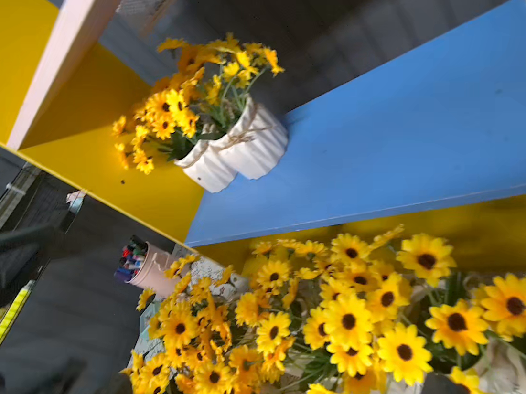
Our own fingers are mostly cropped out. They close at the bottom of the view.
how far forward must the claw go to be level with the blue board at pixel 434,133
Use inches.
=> Close to 9 in.
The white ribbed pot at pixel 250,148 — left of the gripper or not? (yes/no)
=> Yes.
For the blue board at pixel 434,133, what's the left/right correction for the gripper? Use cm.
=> For the blue board at pixel 434,133: 14 cm right.
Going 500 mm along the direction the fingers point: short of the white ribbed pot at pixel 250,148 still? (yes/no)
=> No.
